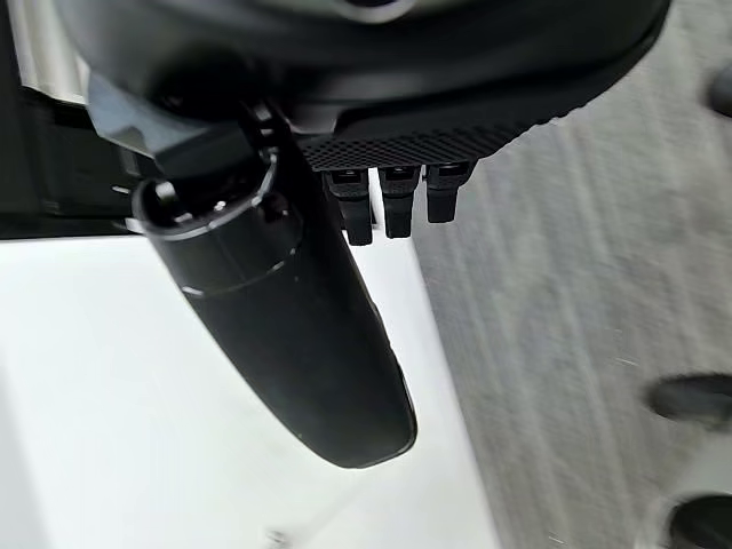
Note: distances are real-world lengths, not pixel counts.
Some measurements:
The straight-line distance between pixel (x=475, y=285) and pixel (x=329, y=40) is 29.3 in.
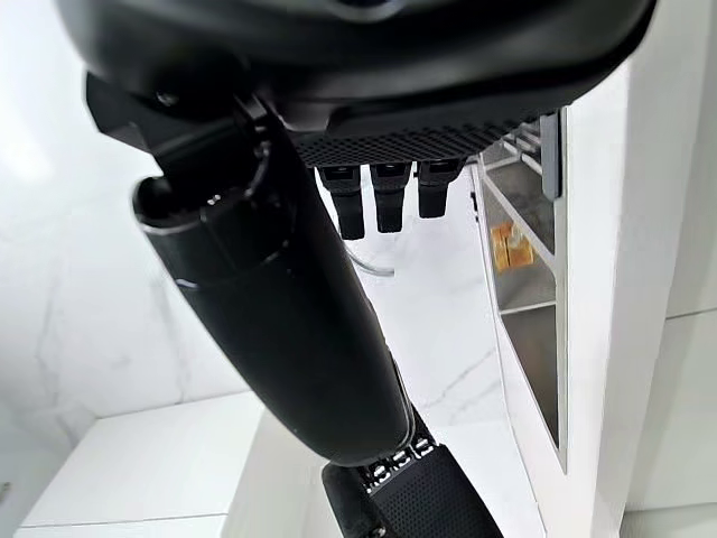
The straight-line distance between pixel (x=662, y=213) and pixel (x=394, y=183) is 6.8 in.
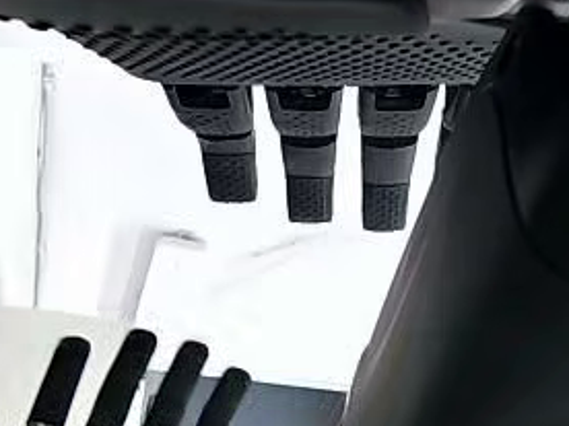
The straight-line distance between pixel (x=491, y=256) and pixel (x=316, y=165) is 4.6 in.
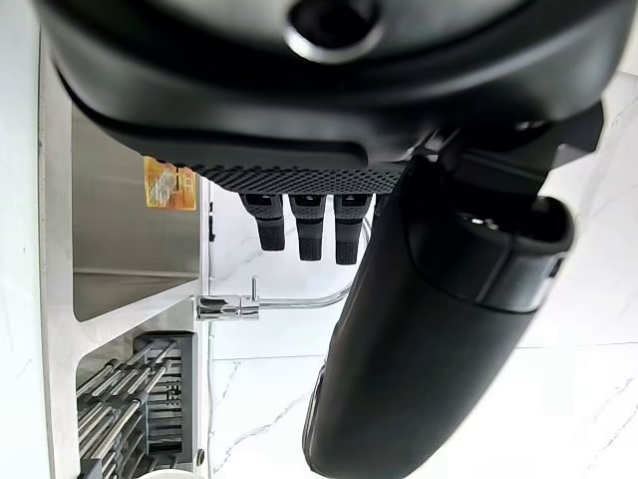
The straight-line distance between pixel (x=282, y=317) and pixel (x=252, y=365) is 4.5 in.
